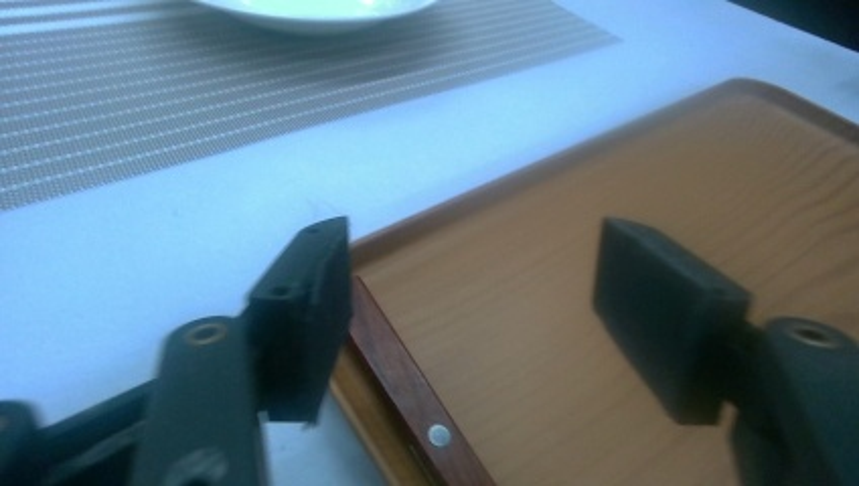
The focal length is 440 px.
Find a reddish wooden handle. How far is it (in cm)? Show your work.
Location: (406, 389)
Edges: (390, 402), (426, 379)
Apparent size = sqrt((426 - 390)^2 + (402 - 379)^2) = 43 px
Actual size ≈ 1.4 cm
Distance = focal length * actual size / apparent size = 440 * 1.4 / 43 = 14.3 cm
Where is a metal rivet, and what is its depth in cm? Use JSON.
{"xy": [438, 434], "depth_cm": 12.9}
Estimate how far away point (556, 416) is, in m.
0.146
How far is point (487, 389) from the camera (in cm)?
14.9
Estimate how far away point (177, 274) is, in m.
0.162
